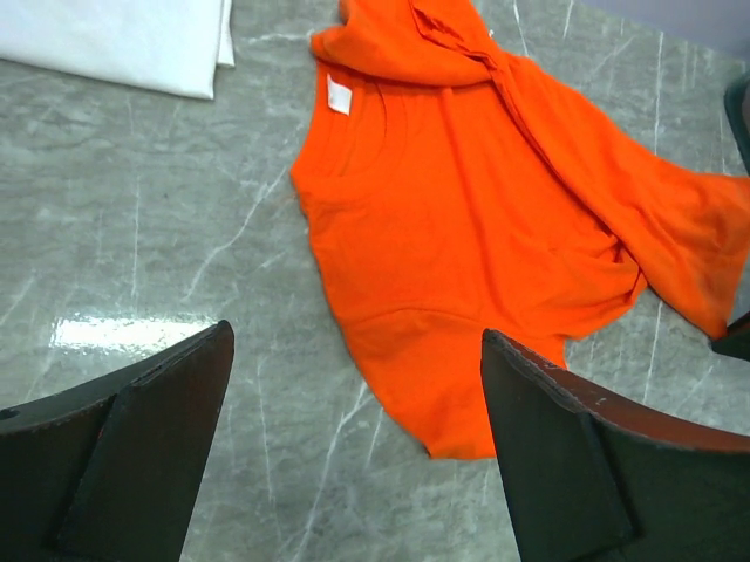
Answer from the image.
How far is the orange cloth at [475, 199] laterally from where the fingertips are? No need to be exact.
right by 10 centimetres
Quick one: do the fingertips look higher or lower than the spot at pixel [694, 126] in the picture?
lower
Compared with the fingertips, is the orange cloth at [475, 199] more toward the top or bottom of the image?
top
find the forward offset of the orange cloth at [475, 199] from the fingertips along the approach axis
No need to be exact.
approximately 25 centimetres
